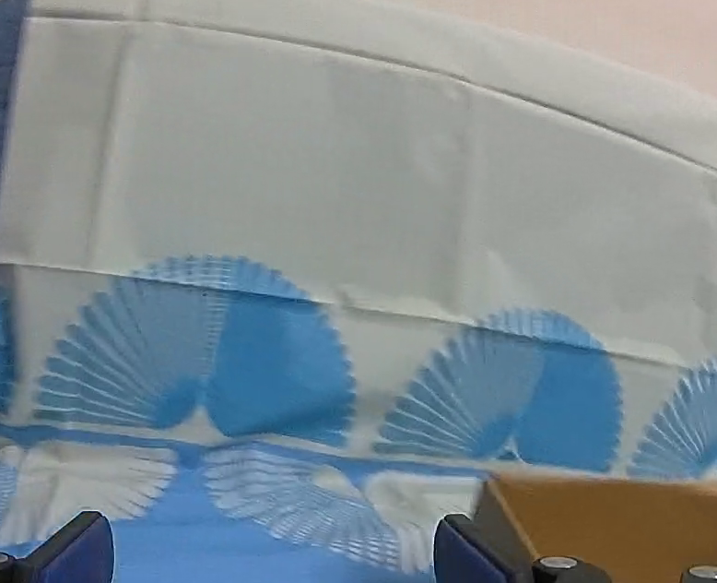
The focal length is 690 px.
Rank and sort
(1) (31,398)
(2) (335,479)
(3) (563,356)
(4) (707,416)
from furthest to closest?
(4) (707,416) → (3) (563,356) → (2) (335,479) → (1) (31,398)

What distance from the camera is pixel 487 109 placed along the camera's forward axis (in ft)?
2.011

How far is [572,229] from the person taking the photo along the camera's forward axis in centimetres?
64.4

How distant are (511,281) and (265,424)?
0.258m

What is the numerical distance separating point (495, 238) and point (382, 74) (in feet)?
0.583

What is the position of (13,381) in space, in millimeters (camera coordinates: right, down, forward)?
(-283, 70, 511)

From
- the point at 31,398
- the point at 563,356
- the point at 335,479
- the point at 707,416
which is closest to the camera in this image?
the point at 31,398

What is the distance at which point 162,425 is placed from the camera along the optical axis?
56.1 centimetres

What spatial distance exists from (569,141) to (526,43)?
10.4 centimetres

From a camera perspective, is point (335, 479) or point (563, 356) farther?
point (563, 356)

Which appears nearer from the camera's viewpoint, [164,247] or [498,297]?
[164,247]

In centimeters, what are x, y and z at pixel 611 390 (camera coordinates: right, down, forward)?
(26.3, 9.6, 67.1)

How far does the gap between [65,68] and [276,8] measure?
0.615 ft

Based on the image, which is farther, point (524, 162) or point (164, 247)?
point (524, 162)

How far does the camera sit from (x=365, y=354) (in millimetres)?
594

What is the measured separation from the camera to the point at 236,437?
57.9 centimetres

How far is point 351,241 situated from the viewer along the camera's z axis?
0.588m

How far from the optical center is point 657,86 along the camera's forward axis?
0.676 metres

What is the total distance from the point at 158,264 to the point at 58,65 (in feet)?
0.636

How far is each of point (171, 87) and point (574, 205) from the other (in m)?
0.385

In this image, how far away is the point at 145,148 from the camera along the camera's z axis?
535 millimetres

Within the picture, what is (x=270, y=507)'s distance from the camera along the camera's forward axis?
1.739 feet

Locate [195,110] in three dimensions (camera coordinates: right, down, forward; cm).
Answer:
(-13.1, -15.2, 54.6)
